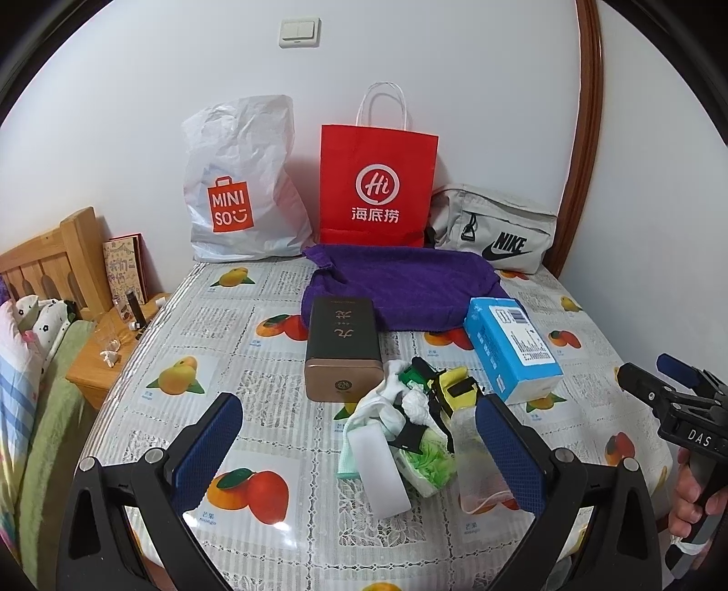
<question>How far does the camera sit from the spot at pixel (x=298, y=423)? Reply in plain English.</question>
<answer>It's 11 inches away.</answer>
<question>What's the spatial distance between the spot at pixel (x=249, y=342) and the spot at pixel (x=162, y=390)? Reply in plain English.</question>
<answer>About 6 inches, straight-line.</answer>
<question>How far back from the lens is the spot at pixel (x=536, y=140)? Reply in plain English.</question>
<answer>21 inches.</answer>
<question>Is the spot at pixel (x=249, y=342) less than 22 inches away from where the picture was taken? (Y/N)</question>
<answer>Y</answer>
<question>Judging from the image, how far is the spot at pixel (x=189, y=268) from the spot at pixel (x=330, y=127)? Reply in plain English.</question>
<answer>It comes to 22 inches.</answer>
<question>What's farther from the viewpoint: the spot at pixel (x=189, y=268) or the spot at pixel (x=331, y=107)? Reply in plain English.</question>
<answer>The spot at pixel (x=189, y=268), it's more distant.</answer>
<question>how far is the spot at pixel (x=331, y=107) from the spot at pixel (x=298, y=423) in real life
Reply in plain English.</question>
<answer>About 24 inches apart.</answer>
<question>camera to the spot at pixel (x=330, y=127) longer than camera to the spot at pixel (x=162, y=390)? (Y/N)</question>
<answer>Y</answer>
